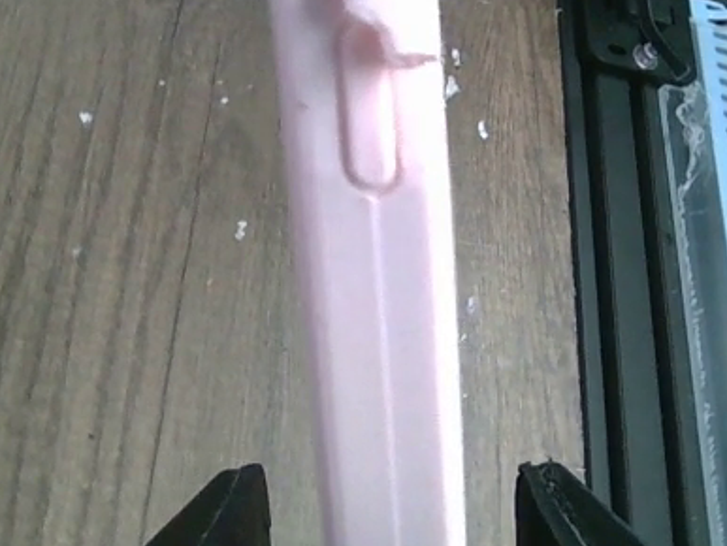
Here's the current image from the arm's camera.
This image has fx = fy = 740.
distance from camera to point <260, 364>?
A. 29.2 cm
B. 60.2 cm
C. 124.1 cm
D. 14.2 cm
A. 29.2 cm
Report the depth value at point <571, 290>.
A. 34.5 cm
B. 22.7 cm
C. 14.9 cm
A. 34.5 cm
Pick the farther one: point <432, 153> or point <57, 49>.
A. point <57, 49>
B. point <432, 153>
A. point <57, 49>
